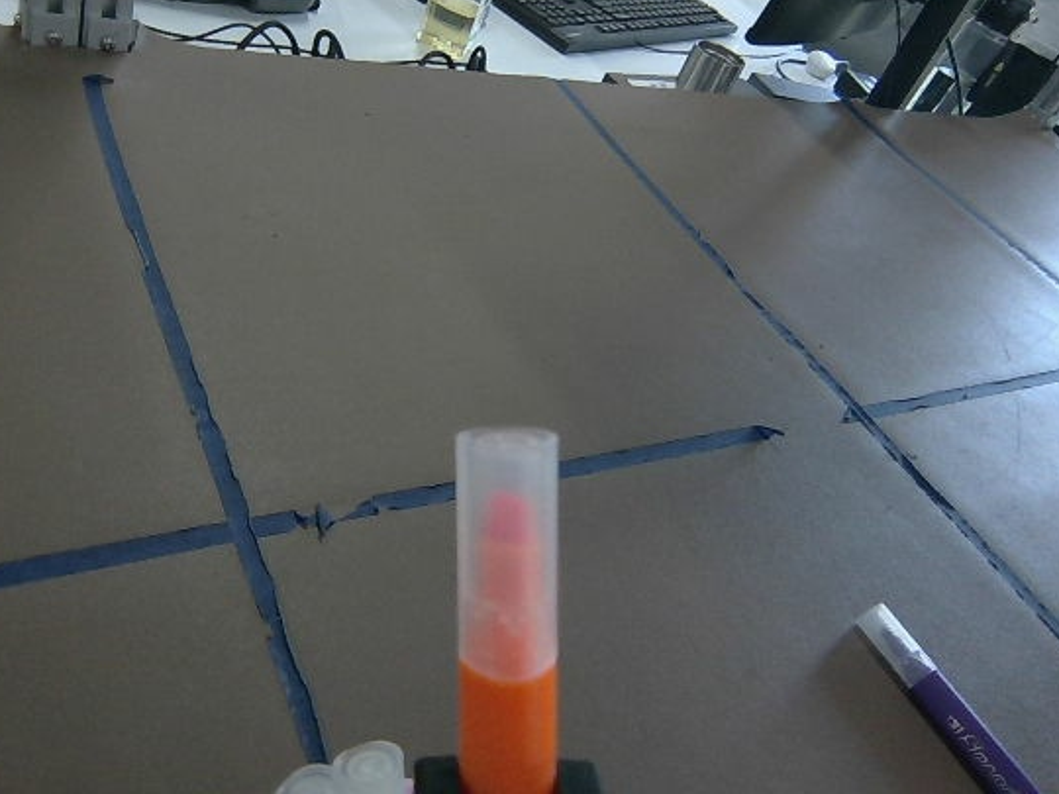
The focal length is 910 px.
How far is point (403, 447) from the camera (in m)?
0.427
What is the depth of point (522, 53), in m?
1.093
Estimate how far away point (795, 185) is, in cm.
81.0
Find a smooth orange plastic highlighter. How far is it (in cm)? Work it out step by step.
Location: (506, 465)
Edges: (459, 611), (555, 611)
Span in the image = 555 - 459 = 96 px
Physical span ~ 1.5 cm
Depth = focal length * physical span / span in the image = 910 * 1.5 / 96 = 14.2 cm
